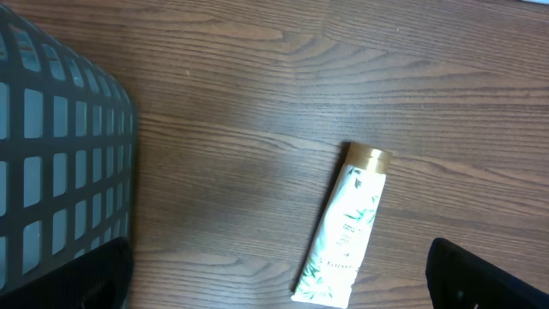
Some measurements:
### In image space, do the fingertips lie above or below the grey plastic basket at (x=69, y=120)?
Below

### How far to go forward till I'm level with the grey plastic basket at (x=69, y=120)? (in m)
Approximately 0.10m

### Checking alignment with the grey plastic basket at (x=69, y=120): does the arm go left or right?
Left

